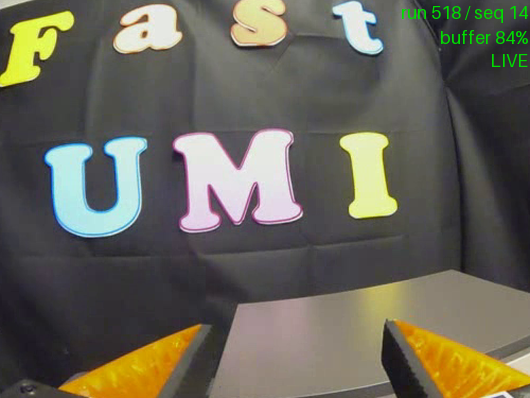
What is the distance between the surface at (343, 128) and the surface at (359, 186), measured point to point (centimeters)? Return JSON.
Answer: {"result_cm": 22.2}
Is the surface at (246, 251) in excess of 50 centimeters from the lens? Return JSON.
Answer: {"result": true}
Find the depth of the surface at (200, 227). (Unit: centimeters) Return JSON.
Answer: {"result_cm": 97.2}
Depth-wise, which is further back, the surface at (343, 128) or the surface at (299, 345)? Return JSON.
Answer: {"result": "surface at (343, 128)"}
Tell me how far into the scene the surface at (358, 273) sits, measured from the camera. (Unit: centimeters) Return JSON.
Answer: {"result_cm": 101.9}
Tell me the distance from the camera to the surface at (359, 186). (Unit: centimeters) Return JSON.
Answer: {"result_cm": 104.5}
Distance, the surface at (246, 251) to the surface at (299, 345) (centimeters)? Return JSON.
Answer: {"result_cm": 64.1}
